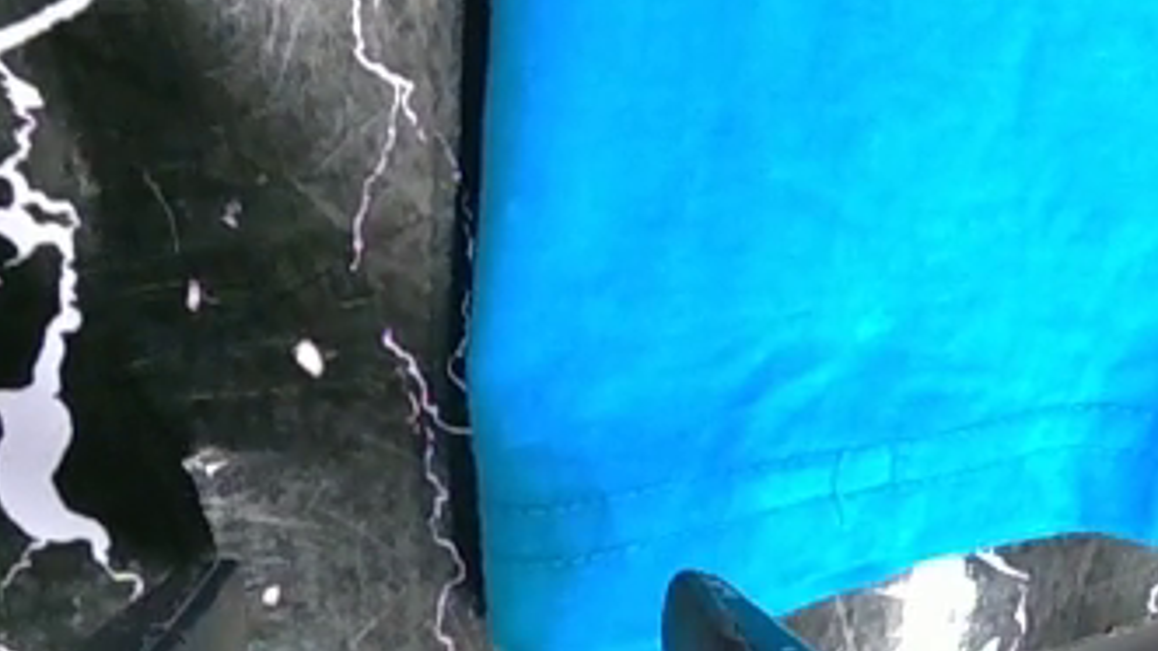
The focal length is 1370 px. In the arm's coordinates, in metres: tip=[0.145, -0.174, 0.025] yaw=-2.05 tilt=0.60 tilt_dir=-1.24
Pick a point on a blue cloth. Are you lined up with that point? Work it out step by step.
Blue cloth: pixel (1037, 61)
Where the gripper would land if lowered straight down: (393, 529)
Error right in the image ≈ 0.086 m
Error up in the image ≈ 0.051 m
Image right, in the arm's axes = (cos(yaw), sin(yaw)) = (cos(-2.05), sin(-2.05)) = (-0.461, -0.887)
Image up, in the arm's axes = (-sin(yaw), cos(yaw)) = (0.887, -0.461)
Move = error right × image right + error up × image up = 0.086 × (-0.461, -0.887) + 0.051 × (0.887, -0.461) = (0.006, -0.100) m
Target = tip + move = (0.145, -0.174) + (0.006, -0.100) = (0.151, -0.274) m
Length of the move = √(0.006² + (-0.100)²) = 0.100 m
Lined up (within 0.02 m)? 0.100 ≥ 0.02, so no
